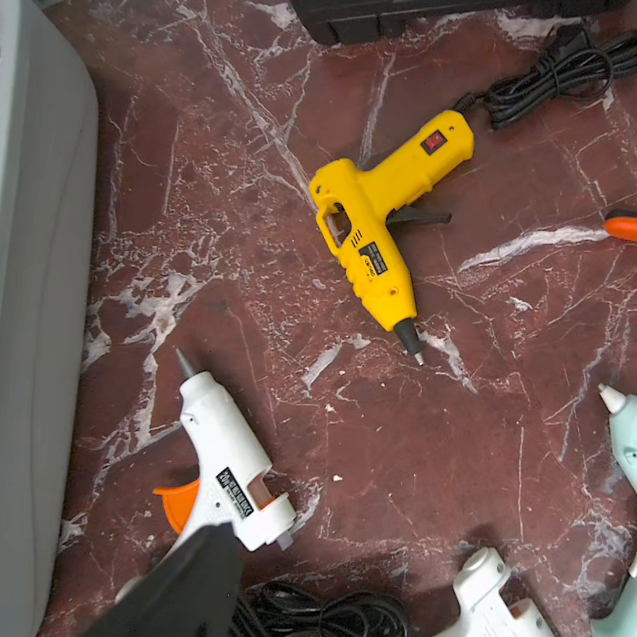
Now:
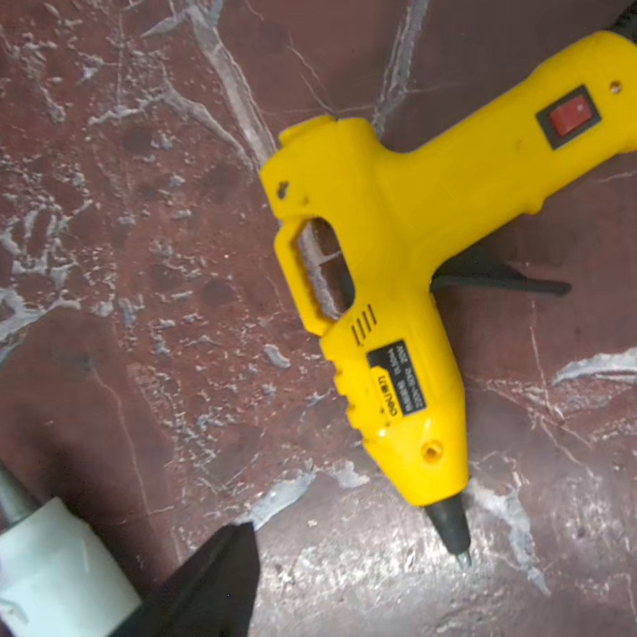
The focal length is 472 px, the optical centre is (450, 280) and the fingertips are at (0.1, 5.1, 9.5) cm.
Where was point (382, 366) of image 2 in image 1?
[365, 254]
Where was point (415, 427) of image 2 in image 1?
[383, 279]
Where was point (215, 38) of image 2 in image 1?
[285, 148]
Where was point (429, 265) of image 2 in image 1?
[383, 213]
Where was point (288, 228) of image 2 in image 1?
[322, 209]
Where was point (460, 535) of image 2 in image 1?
[418, 349]
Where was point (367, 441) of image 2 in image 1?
[362, 298]
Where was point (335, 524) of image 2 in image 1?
[354, 371]
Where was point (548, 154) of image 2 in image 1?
[427, 158]
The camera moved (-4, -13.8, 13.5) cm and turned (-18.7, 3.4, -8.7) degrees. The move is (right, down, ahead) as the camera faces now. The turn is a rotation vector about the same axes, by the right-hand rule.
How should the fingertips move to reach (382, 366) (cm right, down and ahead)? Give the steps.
In image 1: (365, 254)
Lens distortion: small
With the camera's turn undone = (365, 254) rotated by (18.7, -3.4, 8.7) degrees = (345, 73)
Disparity in y = 73 − 366 = -293 px
Pixels from centre = 73 − 280 = -207 px
Depth = (focal length × move down − pixels from centre × move ahead) ÷ disparity = (472 × (-13.8) − (-207) × 13.5) ÷ (-293) = (-6513.6 − (-2794.5)) ÷ (-293) = -3719.1 ÷ (-293) = 12.7 cm
Right of the camera = (x − centre x) × depth ÷ focal length = (382 − 450) × 12.7 ÷ 472 = -1.8 cm
Down from the camera = (y − centre y) × depth ÷ focal length = (366 − 280) × 12.7 ÷ 472 = 2.3 cm
Offset = (right, down, depth) − fingertips = (-1.8, 2.3, 12.7) − (0.1, 5.1, 9.5) = (-1.9, -2.8, 3.2) cm
Would closing now pinch that exact spot? no
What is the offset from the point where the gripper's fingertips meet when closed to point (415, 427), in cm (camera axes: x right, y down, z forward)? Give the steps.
In image 1: (383, 279)
Lens distortion: small
With the camera's turn undone = (383, 279) rotated by (18.7, -3.4, 8.7) degrees = (362, 105)
Disparity in y = 105 − 427 = -322 px
Pixels from centre = 105 − 280 = -175 px
Depth = (focal length × move down − pixels from centre × move ahead) ÷ disparity = (472 × (-13.8) − (-175) × 13.5) ÷ (-322) = (-6513.6 − (-2362.5)) ÷ (-322) = -4151.1 ÷ (-322) = 12.9 cm
Right of the camera ≈ -0.9 cm
Down from the camera ≈ 3.7 cm
Offset = (right, down, depth) − fingertips = (-0.9, 3.7, 12.9) − (0.1, 5.1, 9.5) = (-1.0, -1.4, 3.4) cm
Would closing now pinch that exact spot? no
